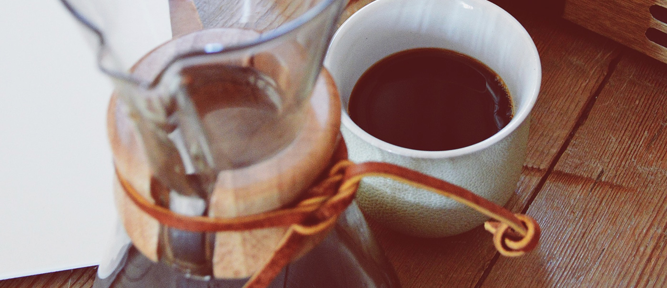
Prompt: Tell me the distance from the camera to the black coffee in mug. Answer in a sentence.
Response: The camera is separated from the black coffee in mug by 388 mm.

Prompt: What's the range from the camera to the leather cord knot at pixel x=513, y=237? Answer in a sentence.
Response: The image puts the leather cord knot at pixel x=513, y=237 at a depth of 294 mm.

Prompt: How wide do my fingers need to spread to hold the leather cord knot at pixel x=513, y=237? Answer in a sentence.
Response: Side to side, the width of the leather cord knot at pixel x=513, y=237 is about 17 mm.

Prompt: Along its longest axis, how long is the black coffee in mug? Answer in a sentence.
Response: The actual length of the black coffee in mug is close to 71 mm.

